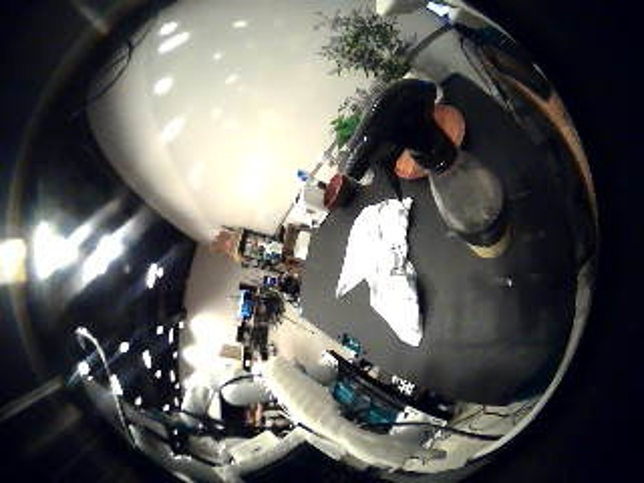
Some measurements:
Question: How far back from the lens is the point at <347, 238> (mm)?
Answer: That's 652 millimetres.

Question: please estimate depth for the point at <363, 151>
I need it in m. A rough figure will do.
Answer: The camera is 0.08 metres from the point at <363, 151>.

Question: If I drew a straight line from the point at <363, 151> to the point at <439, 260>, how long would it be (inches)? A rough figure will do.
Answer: Straight line: 12 inches.

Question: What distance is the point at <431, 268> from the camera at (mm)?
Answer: The point at <431, 268> sits about 280 millimetres away.

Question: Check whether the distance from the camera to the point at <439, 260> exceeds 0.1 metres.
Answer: Yes.

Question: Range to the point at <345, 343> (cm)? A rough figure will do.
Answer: The camera is 45 centimetres from the point at <345, 343>.

